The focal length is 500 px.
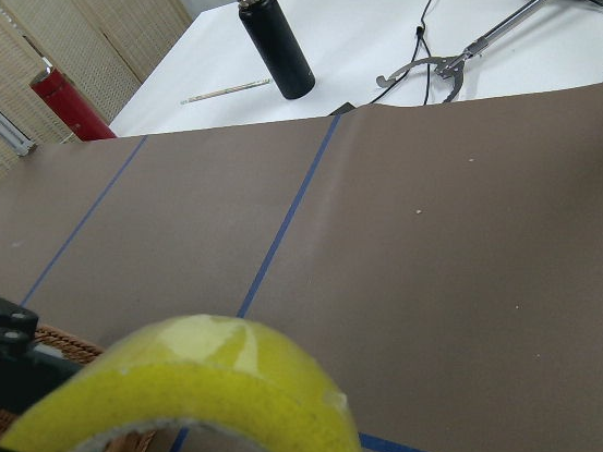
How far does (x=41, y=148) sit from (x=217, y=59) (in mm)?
466

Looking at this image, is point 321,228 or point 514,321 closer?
point 514,321

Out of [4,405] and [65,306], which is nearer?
[4,405]

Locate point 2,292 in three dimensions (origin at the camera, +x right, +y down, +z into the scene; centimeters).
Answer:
(-47.7, 10.6, 79.5)

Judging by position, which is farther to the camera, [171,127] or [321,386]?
[171,127]

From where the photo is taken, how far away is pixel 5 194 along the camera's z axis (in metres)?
1.05

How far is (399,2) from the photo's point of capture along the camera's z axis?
1035mm

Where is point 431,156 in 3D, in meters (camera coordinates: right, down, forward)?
(0.145, -0.078, 0.566)

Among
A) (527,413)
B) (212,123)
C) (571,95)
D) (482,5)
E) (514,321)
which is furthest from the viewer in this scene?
(212,123)

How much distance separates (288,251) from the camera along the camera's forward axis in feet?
1.86

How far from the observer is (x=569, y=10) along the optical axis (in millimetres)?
790

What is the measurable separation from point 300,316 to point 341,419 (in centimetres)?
37.2

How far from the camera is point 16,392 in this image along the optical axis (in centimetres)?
16.7

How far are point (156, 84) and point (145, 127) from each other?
198 mm

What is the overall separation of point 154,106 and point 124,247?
63.5cm

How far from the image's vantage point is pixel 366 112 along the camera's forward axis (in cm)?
67.3

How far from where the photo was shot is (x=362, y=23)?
3.434 ft

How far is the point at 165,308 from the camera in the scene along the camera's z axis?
0.60 m

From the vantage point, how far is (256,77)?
3.626 feet

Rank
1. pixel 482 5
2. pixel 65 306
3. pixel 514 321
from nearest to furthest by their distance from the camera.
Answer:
pixel 514 321
pixel 65 306
pixel 482 5

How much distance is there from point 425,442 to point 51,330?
0.41 meters

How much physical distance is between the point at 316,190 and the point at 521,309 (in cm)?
28.6

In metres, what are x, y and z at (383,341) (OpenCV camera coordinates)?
(0.072, 0.102, 0.441)
